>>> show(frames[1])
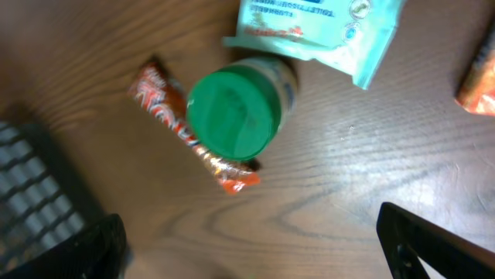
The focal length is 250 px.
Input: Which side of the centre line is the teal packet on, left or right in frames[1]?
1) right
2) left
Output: 1
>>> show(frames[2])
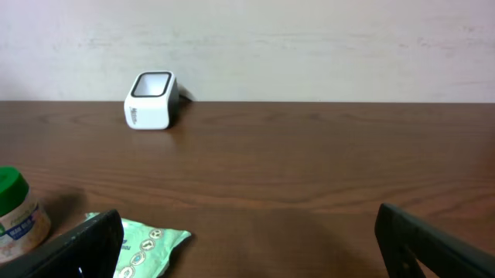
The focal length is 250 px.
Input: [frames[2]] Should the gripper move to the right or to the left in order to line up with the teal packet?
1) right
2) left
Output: 2
